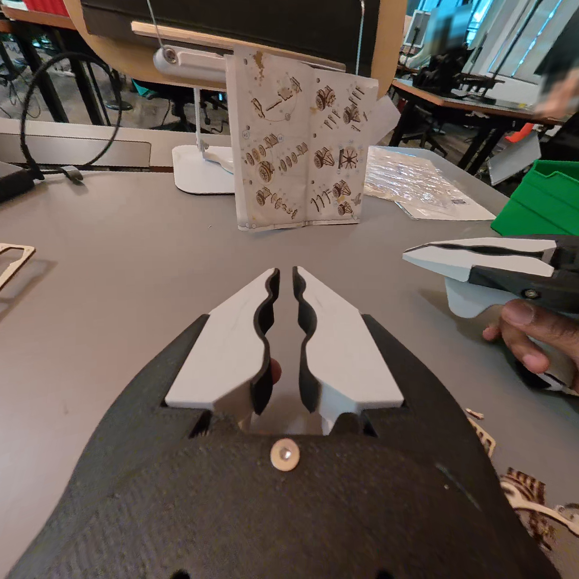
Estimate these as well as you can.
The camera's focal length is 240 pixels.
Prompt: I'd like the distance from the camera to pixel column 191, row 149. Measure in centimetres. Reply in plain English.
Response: Estimated at 42.1 cm.

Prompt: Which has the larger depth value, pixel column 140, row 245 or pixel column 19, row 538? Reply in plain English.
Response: My answer is pixel column 140, row 245.

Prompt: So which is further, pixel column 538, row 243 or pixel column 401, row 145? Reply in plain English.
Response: Pixel column 401, row 145, by depth.

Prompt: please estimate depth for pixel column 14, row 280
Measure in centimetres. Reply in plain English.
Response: 20.3 cm.

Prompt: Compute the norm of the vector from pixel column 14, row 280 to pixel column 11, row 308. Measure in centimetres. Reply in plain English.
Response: Somewhere around 3.3 cm.

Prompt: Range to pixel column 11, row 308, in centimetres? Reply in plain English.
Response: About 18.6 cm from the camera.

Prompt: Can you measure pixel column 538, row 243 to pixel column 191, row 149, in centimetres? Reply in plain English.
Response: Estimated: 47.8 cm.

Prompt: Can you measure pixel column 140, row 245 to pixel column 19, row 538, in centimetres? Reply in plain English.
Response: approx 21.7 cm

